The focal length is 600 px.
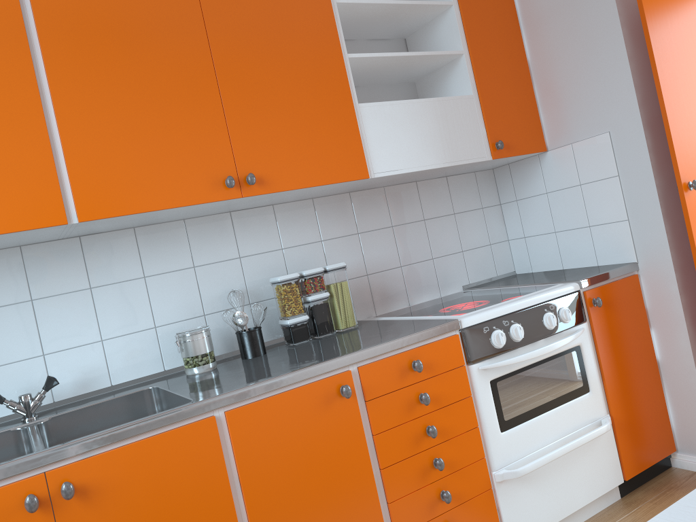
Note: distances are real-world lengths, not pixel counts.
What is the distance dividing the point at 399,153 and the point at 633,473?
1.53 meters

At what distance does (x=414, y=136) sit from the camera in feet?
7.88

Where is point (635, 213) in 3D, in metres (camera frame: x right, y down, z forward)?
(1.24, -0.17, 2.45)

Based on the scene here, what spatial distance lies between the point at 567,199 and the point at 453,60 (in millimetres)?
803

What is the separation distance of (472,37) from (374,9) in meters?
0.47

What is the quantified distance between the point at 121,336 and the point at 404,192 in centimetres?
139

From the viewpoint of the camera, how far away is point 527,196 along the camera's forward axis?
2.91 metres

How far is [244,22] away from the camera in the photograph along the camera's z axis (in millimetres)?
2084

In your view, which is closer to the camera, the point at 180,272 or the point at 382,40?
the point at 180,272

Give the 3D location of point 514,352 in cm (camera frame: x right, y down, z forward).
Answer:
(64, 34, 210)

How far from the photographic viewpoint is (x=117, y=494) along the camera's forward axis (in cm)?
145

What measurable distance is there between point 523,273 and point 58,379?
2150mm

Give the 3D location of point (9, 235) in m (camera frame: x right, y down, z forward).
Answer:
(-0.91, -0.05, 1.72)

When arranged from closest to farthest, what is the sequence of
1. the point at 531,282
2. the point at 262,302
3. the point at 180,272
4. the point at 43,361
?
1. the point at 43,361
2. the point at 180,272
3. the point at 262,302
4. the point at 531,282

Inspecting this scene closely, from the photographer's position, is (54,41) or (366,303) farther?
(366,303)

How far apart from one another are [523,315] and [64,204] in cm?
155

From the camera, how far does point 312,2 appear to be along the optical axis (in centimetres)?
222

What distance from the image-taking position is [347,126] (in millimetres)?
2242

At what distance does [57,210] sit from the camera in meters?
1.73

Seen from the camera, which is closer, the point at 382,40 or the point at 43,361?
the point at 43,361

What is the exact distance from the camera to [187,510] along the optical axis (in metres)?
1.52

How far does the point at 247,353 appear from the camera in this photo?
213cm

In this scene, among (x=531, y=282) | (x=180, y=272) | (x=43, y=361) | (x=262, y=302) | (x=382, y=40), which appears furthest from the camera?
(x=382, y=40)
